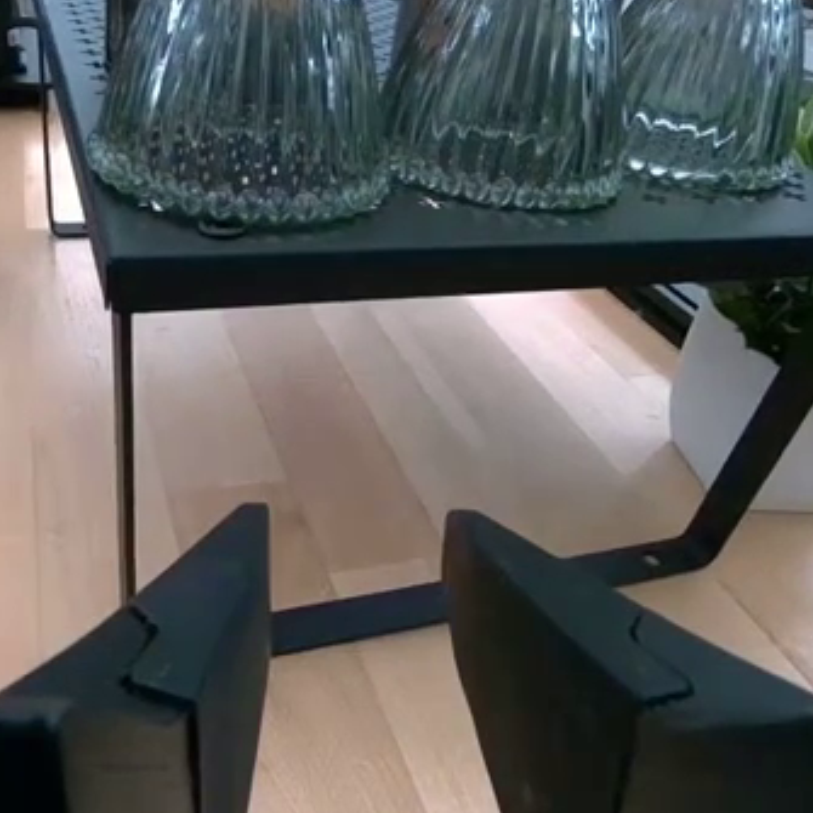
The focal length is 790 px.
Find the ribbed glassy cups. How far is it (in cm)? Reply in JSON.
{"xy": [243, 86], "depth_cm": 15.4}
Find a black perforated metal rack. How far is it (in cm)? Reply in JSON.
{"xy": [493, 231], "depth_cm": 17.2}
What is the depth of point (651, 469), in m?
0.335
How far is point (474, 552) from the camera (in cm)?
9.2
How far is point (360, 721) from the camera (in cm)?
22.3
